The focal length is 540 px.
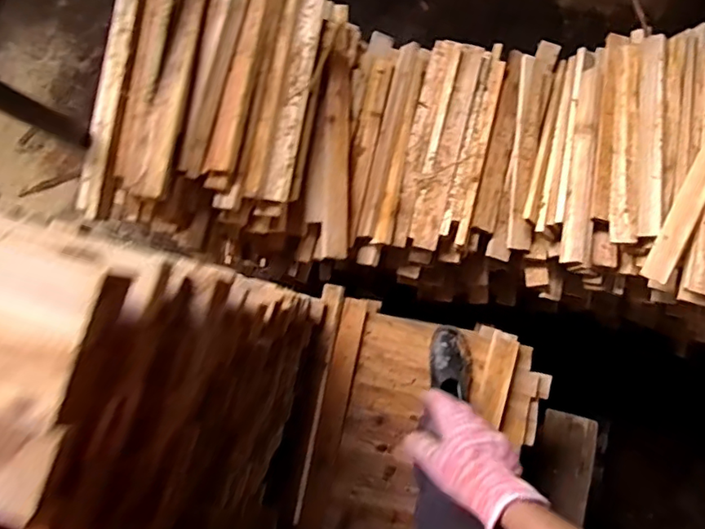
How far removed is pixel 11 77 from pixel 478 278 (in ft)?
6.57

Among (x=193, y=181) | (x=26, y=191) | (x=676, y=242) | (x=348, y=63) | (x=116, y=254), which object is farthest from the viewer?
(x=26, y=191)

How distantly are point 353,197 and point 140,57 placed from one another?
0.52m

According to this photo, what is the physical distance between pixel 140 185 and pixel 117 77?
22.2 cm

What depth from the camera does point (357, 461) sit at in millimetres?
1252

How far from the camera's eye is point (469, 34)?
2.25 m

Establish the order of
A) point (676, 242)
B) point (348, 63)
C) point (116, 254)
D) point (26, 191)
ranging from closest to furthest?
point (116, 254) < point (676, 242) < point (348, 63) < point (26, 191)

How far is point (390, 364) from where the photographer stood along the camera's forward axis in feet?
4.13

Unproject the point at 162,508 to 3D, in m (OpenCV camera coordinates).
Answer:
(-0.184, 0.238, 0.598)

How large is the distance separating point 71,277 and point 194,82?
2.679ft

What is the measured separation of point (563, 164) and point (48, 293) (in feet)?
3.66

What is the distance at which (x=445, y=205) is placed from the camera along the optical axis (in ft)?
4.07

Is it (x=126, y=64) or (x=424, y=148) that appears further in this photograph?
(x=424, y=148)

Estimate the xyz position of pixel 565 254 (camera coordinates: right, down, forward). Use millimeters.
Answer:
(468, -23, 1146)

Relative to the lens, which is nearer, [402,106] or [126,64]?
[126,64]

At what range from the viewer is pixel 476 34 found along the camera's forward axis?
224.6cm

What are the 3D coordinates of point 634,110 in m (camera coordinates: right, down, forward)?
(0.645, -0.351, 1.142)

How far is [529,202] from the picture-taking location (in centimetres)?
122.1

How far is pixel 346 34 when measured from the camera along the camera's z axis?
1315 mm

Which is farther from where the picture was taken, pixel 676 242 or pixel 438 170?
pixel 438 170

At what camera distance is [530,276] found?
1.30 meters

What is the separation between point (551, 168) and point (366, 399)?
0.68 metres

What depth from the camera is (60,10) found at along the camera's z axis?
229.5cm
